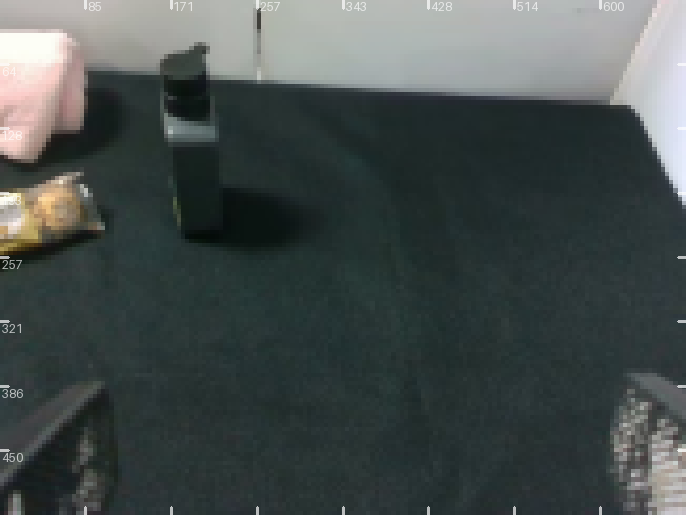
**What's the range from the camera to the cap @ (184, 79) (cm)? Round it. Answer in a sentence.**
The camera sees the cap @ (184, 79) at a depth of 43 cm.

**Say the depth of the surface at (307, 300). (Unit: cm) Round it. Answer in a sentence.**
The depth of the surface at (307, 300) is 49 cm.

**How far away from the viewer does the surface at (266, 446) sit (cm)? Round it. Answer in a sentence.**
The z-distance from the camera to the surface at (266, 446) is 40 cm.

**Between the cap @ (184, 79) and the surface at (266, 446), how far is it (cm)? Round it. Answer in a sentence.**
The real-world distance between the surface at (266, 446) and the cap @ (184, 79) is approximately 25 cm.

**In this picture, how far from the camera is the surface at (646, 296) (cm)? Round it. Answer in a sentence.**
The distance from the camera to the surface at (646, 296) is 52 cm.

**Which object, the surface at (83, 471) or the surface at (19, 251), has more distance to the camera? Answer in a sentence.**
Comparing the surface at (83, 471) with the surface at (19, 251), the object at greater depth is the surface at (19, 251).

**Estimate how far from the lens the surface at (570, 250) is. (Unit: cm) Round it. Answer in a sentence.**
The range from the camera to the surface at (570, 250) is 55 cm.

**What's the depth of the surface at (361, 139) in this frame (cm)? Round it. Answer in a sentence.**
The picture puts the surface at (361, 139) at a depth of 63 cm.

